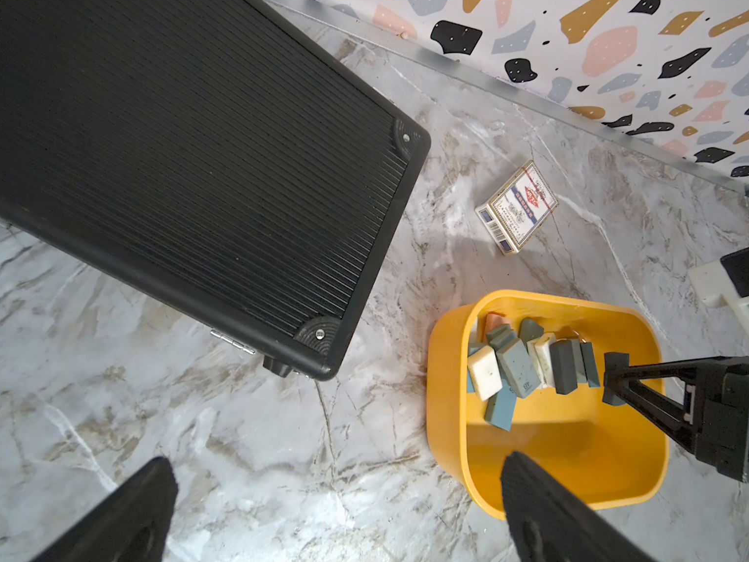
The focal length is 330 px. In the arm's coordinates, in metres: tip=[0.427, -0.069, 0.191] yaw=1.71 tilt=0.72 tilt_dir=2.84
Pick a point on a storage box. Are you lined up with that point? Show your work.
Storage box: at (522, 203)
Going straight down, the gripper lands at: (260, 391)
Error right in the image: about 0.263 m
Error up in the image: about 0.169 m
Image right, in the arm's axes = (cos(yaw), sin(yaw)) = (cos(1.71), sin(1.71)) = (-0.139, 0.990)
Image up, in the arm's axes = (-sin(yaw), cos(yaw)) = (-0.990, -0.139)
Move = error right * image right + error up * image up = 0.263 * (-0.139, 0.990) + 0.169 * (-0.990, -0.139) = (-0.204, 0.237) m
Target = tip + move = (0.427, -0.069) + (-0.204, 0.237) = (0.223, 0.168) m
Distance to move = sqrt((-0.204)^2 + 0.237^2) = 0.313 m
Lined up (within 0.02 m)? 0.313 >= 0.02, so no
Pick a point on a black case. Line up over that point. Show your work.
Black case: at (129, 113)
Going straight down, the gripper lands at: (260, 391)
Error right in the image: about -0.089 m
Error up in the image: about 0.160 m
Image right, in the arm's axes = (cos(yaw), sin(yaw)) = (cos(1.71), sin(1.71)) = (-0.139, 0.990)
Image up, in the arm's axes = (-sin(yaw), cos(yaw)) = (-0.990, -0.139)
Move = error right * image right + error up * image up = -0.089 * (-0.139, 0.990) + 0.160 * (-0.990, -0.139) = (-0.146, -0.110) m
Target = tip + move = (0.427, -0.069) + (-0.146, -0.110) = (0.281, -0.179) m
Distance to move = sqrt((-0.146)^2 + (-0.110)^2) = 0.183 m
Lined up to begin with (within 0.02 m)? 0.183 >= 0.02, so no
